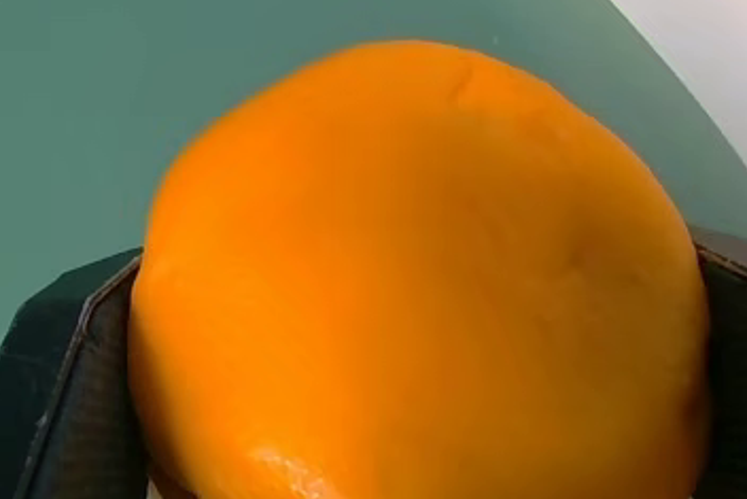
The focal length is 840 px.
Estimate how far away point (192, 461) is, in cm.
7.2
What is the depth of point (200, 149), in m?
0.084
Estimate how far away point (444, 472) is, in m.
0.066
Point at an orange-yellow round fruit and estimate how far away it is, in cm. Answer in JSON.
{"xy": [419, 323], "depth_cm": 7.0}
